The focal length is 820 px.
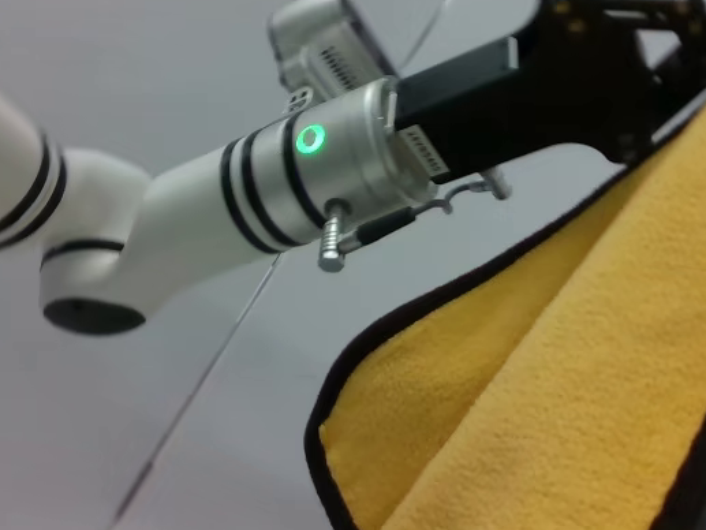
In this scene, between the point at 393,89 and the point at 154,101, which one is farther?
the point at 154,101

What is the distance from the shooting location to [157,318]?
57.3cm

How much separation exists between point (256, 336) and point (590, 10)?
1.193 ft

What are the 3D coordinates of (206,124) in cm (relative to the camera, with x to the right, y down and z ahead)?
(-10.4, -10.0, 58.9)

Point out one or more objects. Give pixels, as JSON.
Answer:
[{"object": "towel", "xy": [579, 380]}]

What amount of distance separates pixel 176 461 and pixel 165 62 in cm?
27.6

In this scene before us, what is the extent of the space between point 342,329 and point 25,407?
0.22 m

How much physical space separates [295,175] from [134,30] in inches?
10.39

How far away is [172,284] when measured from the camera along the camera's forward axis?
43.7 cm

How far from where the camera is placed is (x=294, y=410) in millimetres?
607

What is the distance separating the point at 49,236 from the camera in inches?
16.17

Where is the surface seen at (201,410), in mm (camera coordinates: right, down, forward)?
(-105, 101, 582)

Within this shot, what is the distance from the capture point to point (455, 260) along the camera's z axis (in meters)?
0.66

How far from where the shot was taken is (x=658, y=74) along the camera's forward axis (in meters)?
0.32

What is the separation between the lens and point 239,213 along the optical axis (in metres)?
0.39

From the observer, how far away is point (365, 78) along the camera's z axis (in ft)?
1.45

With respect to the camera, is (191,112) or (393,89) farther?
(191,112)
